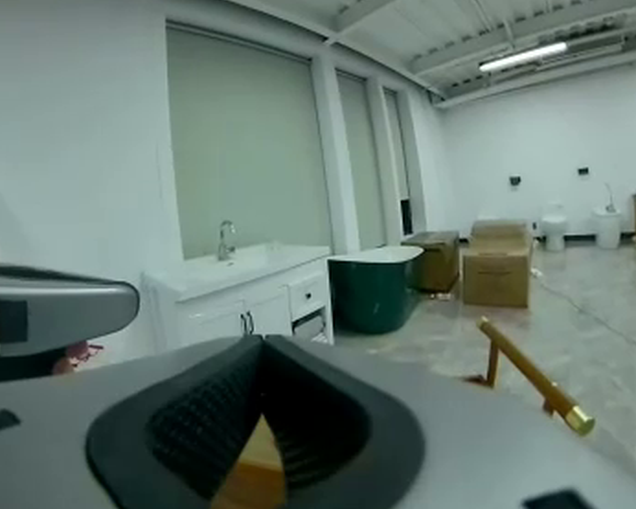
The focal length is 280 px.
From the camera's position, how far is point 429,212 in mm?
3980

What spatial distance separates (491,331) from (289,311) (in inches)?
44.11

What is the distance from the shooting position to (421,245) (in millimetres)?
2841

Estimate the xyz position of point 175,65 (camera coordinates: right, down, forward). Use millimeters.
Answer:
(-939, -1272, 1419)

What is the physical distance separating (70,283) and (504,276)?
2778mm

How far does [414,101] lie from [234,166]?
3.294 m

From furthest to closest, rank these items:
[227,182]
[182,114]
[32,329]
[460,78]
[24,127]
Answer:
[460,78], [227,182], [182,114], [24,127], [32,329]

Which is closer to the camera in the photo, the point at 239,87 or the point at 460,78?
the point at 239,87

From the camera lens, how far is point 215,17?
1487 mm

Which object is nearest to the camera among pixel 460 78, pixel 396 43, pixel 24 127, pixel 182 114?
pixel 24 127

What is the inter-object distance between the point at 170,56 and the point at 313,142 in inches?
58.87

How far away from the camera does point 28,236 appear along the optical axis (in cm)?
89.6

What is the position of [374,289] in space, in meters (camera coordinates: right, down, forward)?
(0.415, 0.261, 2.092)

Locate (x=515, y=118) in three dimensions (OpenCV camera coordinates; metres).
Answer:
(3.301, -2.017, 3.774)

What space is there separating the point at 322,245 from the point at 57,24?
2651 millimetres

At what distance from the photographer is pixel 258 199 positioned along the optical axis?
2.040 meters

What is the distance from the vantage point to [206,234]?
1733 mm

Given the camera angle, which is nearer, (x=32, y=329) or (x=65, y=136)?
(x=32, y=329)

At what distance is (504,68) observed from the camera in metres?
3.481

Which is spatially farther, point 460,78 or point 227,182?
point 460,78

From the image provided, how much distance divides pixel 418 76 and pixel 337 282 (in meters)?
3.331

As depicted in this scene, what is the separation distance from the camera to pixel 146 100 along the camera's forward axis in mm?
1248

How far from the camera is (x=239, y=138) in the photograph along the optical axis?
6.141 ft
